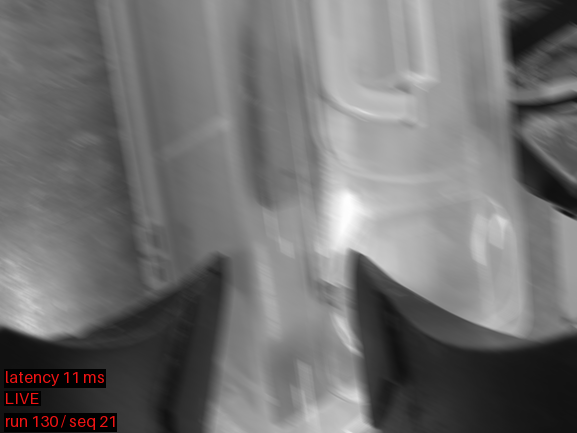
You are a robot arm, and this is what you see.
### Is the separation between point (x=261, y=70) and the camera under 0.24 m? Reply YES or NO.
YES

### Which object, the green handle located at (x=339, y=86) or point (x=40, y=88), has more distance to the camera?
Farther: point (x=40, y=88)

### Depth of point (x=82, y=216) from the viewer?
I'd say 0.281 m.

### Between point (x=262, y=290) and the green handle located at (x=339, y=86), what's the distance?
About 0.089 m.

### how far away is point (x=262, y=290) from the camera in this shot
I'd estimate 0.145 m.

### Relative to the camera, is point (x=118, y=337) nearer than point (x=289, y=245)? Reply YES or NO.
YES

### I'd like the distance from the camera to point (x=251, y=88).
I'd say 0.141 m.

